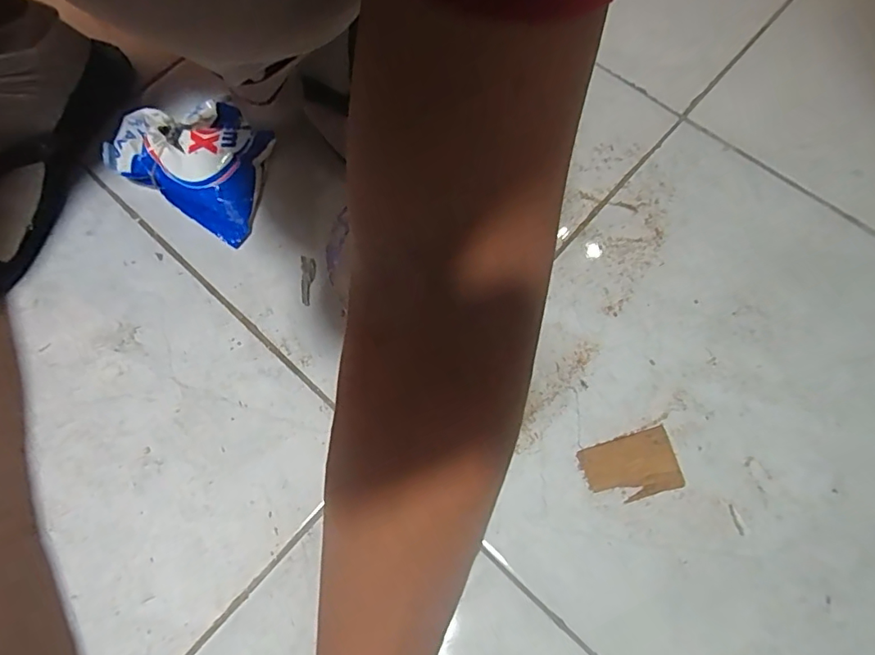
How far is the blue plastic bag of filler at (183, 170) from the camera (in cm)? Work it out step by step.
Endpoints: (104, 142), (249, 235)
Real size ≈ 14.5 cm
Size in pixels = √((249 − 104)² + (235 − 142)²) = 172 px
Focal length ≈ 500 px
Depth = focal length × real size / size in pixels = 500 × 14.5 / 172 = 42.2 cm
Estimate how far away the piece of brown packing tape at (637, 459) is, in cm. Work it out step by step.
Endpoints: (587, 481), (675, 455)
Real size ≈ 6.5 cm
Size in pixels = √((675 − 587)² + (481 − 455)²) = 92 px
Depth = focal length × real size / size in pixels = 500 × 6.5 / 92 = 35.3 cm
